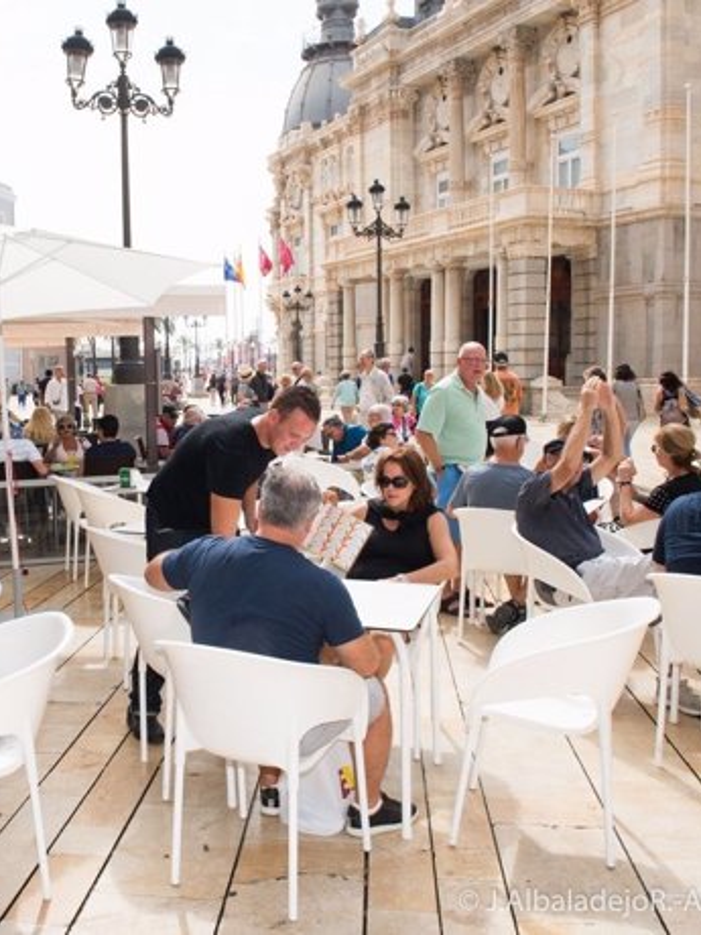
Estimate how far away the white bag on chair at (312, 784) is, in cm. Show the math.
Edge pixels: (336, 742), (336, 835)
Actual span ≈ 36.7 cm
Apparent span = 835 - 742 = 93 px
Focal length ≈ 1030 px
Depth = focal length × actual span / apparent span = 1030 × 36.7 / 93 = 406.5 cm
